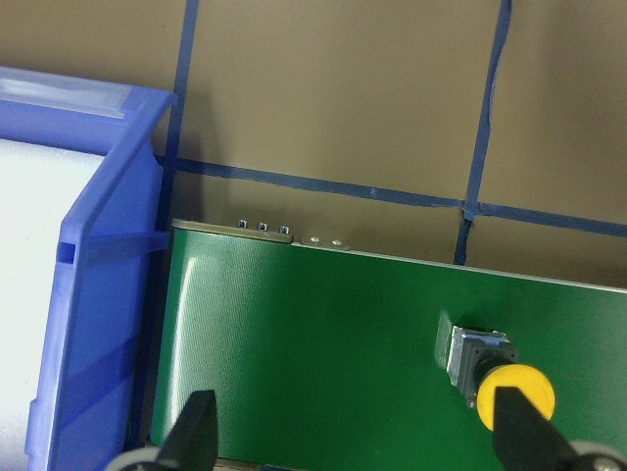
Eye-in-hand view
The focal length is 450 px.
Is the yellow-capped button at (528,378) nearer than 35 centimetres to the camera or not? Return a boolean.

true

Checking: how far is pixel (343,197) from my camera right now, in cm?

Its depth is about 36.6 centimetres.

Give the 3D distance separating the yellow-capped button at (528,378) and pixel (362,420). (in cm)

Best guess: 11.1 centimetres.

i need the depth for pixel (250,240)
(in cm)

It's 29.6 centimetres away.

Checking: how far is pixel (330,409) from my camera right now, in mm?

Somewhere near 299 millimetres.

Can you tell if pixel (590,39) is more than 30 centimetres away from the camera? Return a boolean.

true

